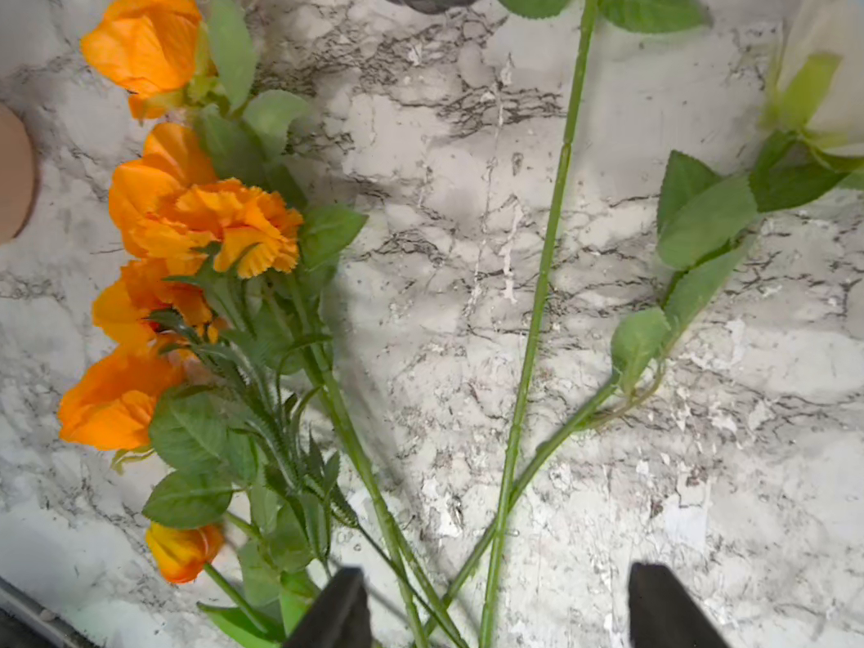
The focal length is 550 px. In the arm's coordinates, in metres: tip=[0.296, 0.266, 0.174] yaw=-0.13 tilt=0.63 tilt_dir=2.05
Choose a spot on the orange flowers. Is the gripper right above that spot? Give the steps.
Orange flowers: pixel (205, 218)
Where the gripper would land: (631, 427)
Offset right in the picture ≈ -0.178 m
Offset up in the picture ≈ 0.086 m
Picture right, in the arm's axes = (cos(yaw), sin(yaw)) = (cos(-0.13), sin(-0.13)) = (0.992, -0.130)
Picture up, in the arm's axes = (-sin(yaw), cos(yaw)) = (0.130, 0.992)
Move = offset right · picture right + offset up · picture up = -0.178 · (0.992, -0.130) + 0.086 · (0.130, 0.992) = (-0.165, 0.108) m
New position = tip + move = (0.296, 0.266) + (-0.165, 0.108) = (0.131, 0.374) m
Length of the move = √((-0.165)² + 0.108²) = 0.197 m
Lined up (within 0.02 m)? 0.197 ≥ 0.02, so no
